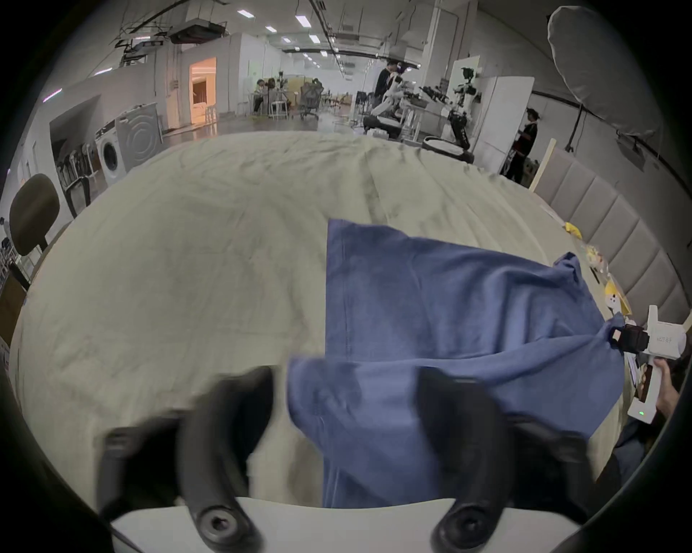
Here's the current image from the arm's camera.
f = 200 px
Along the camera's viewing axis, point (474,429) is 1.9 inches out.
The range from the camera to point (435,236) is 10.2 inches.
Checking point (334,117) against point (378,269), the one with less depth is point (378,269).
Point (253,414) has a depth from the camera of 2.7 inches.
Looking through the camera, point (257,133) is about 23.9 inches away.
